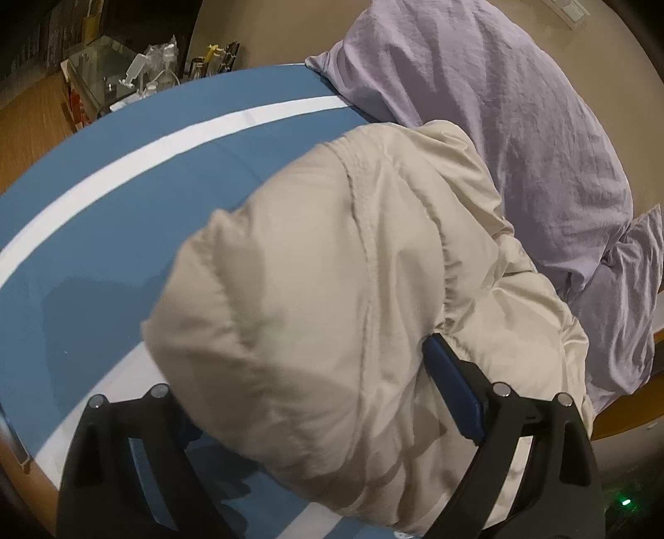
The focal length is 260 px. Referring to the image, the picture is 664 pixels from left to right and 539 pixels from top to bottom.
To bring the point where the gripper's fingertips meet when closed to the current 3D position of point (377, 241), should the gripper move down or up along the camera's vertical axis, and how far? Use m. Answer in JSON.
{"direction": "up", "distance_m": 0.047}

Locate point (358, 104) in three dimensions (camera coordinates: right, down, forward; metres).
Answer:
(0.039, -0.232, 0.299)

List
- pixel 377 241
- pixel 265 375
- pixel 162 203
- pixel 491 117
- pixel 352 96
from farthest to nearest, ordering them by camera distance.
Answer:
pixel 352 96
pixel 491 117
pixel 162 203
pixel 377 241
pixel 265 375

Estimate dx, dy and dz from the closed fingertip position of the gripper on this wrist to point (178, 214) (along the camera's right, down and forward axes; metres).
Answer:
(-0.099, -0.072, 0.011)

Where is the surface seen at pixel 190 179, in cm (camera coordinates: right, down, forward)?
(-10.0, -6.6, 15.5)

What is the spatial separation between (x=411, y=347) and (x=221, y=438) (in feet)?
0.271

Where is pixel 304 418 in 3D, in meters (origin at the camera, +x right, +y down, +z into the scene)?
(-0.008, 0.045, 0.070)

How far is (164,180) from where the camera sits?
0.477 feet

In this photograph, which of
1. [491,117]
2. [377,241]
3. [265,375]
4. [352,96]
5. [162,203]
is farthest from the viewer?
[352,96]

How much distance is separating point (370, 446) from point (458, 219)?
115 millimetres

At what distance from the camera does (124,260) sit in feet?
0.378

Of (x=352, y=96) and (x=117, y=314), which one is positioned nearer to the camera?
(x=117, y=314)

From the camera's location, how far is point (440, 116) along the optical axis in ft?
0.889

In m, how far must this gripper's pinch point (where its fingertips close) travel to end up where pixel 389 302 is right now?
0.047

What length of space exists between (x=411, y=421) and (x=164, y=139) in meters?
0.256

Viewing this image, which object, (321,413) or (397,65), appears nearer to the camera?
(321,413)

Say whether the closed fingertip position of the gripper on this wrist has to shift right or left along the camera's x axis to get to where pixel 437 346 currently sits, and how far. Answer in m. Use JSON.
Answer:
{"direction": "right", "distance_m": 0.045}

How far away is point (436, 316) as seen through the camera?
110 millimetres

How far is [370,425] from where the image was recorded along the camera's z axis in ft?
0.274

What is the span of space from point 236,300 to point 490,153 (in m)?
0.359

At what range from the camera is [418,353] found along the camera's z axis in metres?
0.105

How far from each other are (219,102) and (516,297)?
31.4cm

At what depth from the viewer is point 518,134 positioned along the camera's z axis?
0.236 meters

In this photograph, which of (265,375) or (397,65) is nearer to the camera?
(265,375)

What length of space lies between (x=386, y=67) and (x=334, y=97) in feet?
0.285

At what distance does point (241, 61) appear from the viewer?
0.522m

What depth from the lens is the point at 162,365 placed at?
6.5 cm
